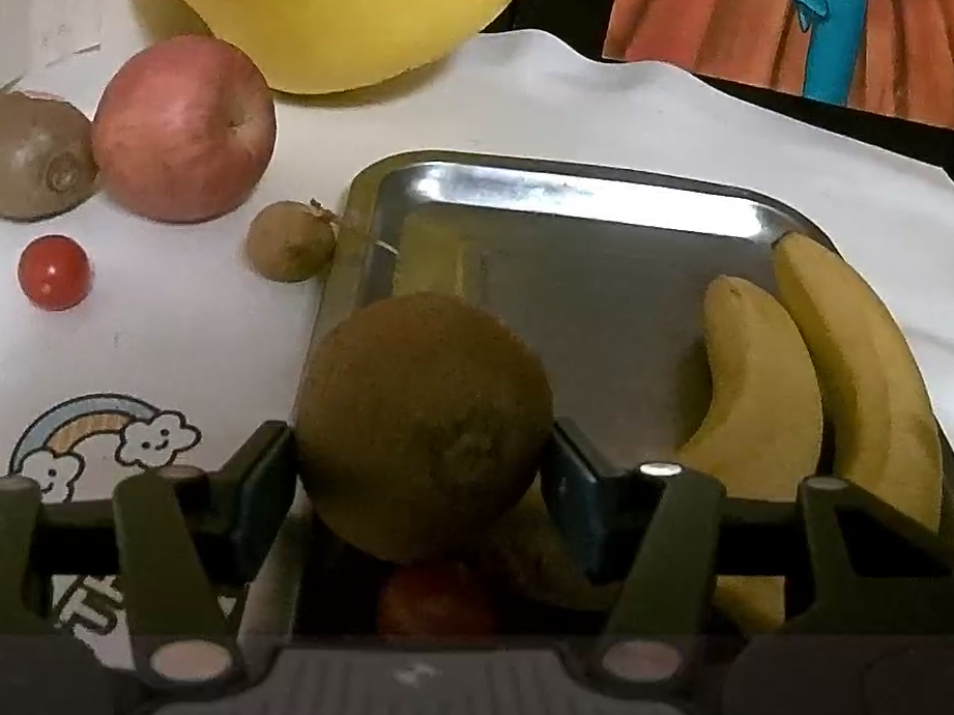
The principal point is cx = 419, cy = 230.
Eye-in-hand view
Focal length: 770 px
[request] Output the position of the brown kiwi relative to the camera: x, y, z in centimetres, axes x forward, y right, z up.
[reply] (13.2, 0.2, -3.0)
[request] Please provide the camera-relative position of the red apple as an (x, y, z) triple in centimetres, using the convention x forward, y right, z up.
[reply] (25.6, -8.0, 4.2)
